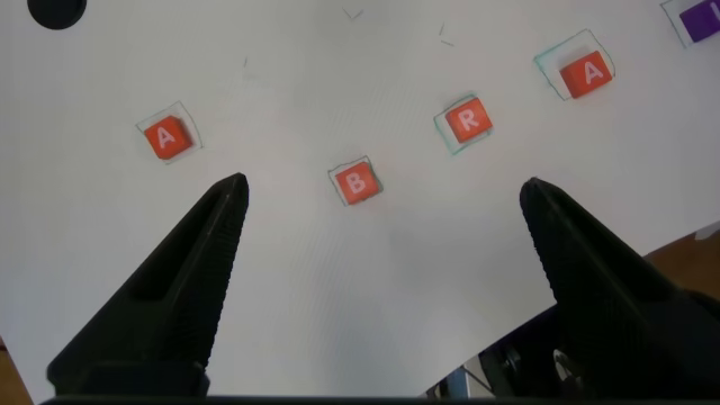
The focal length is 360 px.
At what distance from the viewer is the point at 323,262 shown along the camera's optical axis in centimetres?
34.0

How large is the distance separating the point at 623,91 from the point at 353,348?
0.34 metres

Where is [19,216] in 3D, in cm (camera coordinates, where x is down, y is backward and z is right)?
(1.5, -35.4, -32.8)

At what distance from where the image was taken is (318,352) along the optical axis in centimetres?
34.1

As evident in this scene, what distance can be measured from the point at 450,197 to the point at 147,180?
11.30 inches

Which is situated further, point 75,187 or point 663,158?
point 75,187

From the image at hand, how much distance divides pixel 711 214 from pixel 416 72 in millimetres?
297

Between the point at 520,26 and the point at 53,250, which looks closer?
the point at 520,26

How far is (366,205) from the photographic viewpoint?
1.109ft

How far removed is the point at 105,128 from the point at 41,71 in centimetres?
8.6

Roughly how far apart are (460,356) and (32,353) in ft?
1.36

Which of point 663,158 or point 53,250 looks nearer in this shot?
point 663,158

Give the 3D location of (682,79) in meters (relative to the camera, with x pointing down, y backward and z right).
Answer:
(-0.111, -0.326, 0.298)

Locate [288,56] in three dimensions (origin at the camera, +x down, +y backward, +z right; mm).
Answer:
(-135, -339, -61)

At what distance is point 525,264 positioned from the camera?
333 mm

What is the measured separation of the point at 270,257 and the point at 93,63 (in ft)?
0.83

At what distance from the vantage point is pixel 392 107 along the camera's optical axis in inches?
13.22

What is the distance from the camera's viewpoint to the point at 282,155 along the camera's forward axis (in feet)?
1.12

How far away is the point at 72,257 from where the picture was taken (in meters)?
0.35

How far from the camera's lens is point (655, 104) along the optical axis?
1.074 ft

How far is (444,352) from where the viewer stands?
0.34m
